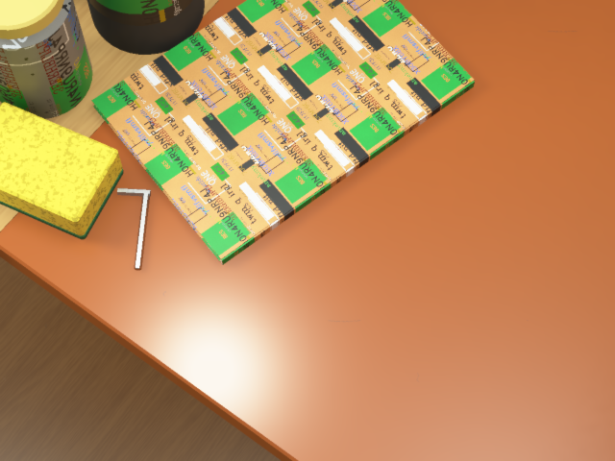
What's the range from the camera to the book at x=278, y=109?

It's 0.887 metres away.

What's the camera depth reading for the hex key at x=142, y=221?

The camera is 0.856 metres from the hex key at x=142, y=221.

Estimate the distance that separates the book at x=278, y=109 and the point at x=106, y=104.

It's about 0.127 metres.

